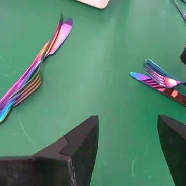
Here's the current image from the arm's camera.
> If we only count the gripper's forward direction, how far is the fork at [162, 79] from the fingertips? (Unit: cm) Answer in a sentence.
Along where the gripper points, the separation between its tips and the fork at [162, 79] is 17.7cm.
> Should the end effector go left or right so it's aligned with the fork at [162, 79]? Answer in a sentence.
Relative to my fingers, the fork at [162, 79] is on my right.
